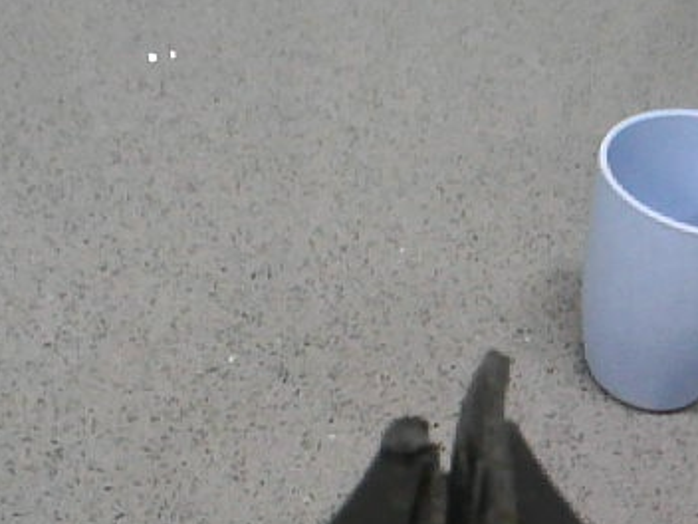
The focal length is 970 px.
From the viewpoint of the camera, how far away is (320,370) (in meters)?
0.41

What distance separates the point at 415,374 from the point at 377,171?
0.14m

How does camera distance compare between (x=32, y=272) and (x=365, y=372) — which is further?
(x=32, y=272)

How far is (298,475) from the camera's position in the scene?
366mm

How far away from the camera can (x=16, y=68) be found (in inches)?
22.92

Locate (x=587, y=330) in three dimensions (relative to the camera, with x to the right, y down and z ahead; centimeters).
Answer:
(9.6, 2.8, 38.5)

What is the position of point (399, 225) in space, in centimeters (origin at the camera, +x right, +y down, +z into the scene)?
(2.5, -1.8, 47.8)

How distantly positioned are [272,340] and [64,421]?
86 mm

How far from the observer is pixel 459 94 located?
573mm

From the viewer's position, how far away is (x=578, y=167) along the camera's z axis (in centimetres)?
51.8

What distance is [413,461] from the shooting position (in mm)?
109

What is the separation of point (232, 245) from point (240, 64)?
167 mm

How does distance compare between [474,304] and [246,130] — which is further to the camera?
[246,130]

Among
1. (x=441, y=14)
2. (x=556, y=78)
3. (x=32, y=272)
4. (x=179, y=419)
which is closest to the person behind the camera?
(x=179, y=419)

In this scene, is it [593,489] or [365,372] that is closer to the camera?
[593,489]

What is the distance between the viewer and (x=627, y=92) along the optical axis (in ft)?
1.89

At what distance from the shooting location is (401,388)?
15.69 inches

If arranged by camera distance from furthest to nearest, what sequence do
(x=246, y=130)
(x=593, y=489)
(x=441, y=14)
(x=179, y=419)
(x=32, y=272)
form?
(x=441, y=14), (x=246, y=130), (x=32, y=272), (x=179, y=419), (x=593, y=489)

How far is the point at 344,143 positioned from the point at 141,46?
156 mm

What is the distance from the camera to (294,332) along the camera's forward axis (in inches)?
16.65

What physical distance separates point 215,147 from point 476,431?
42.8 centimetres

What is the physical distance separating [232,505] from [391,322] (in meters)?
0.11

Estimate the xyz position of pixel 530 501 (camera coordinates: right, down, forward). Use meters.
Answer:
(0.018, 0.024, 0.096)
